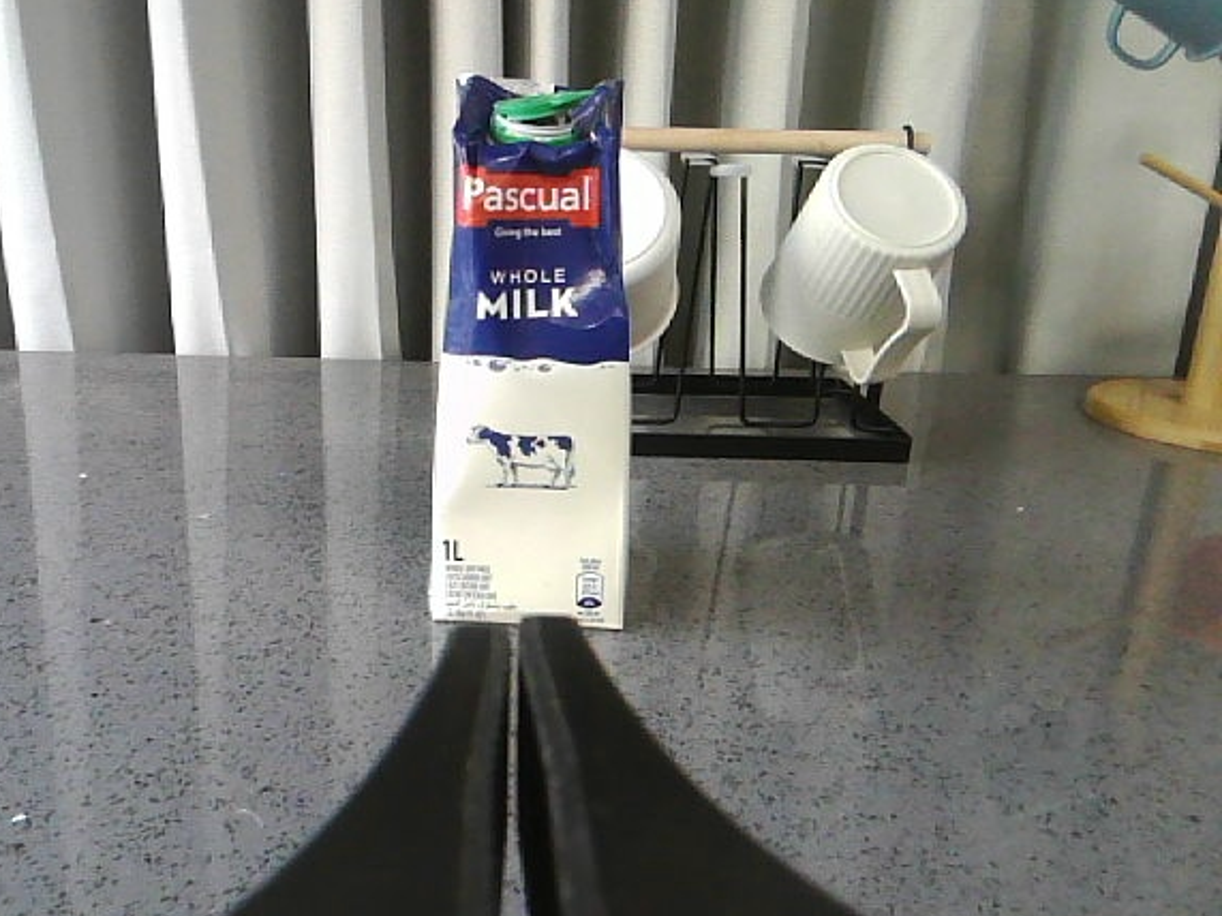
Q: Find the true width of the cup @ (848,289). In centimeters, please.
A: 8.5
